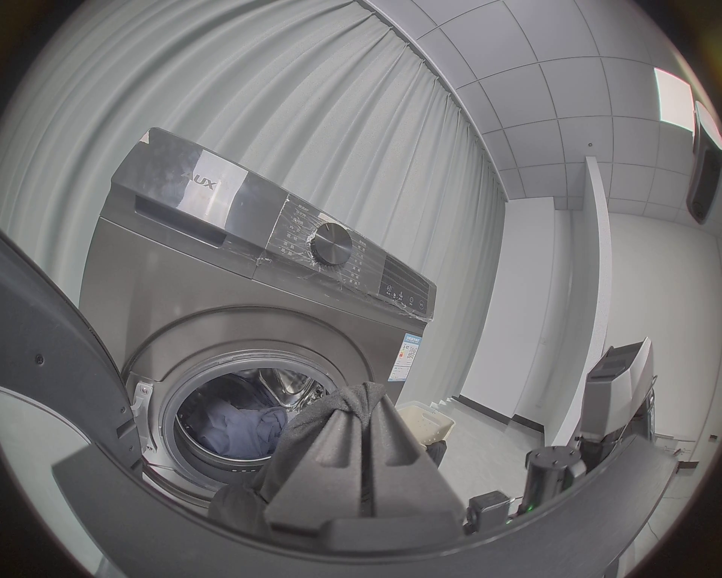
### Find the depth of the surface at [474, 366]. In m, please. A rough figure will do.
About 2.2 m.

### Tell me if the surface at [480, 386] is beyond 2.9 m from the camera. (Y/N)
N.

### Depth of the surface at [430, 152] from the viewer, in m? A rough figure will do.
About 1.2 m.

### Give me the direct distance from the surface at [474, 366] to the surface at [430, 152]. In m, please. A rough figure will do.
About 2.4 m.

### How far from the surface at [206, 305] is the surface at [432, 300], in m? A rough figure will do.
About 0.4 m.

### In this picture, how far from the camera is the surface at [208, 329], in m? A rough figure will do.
About 0.2 m.

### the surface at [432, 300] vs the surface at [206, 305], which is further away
The surface at [432, 300].

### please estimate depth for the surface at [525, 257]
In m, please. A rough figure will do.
About 2.2 m.

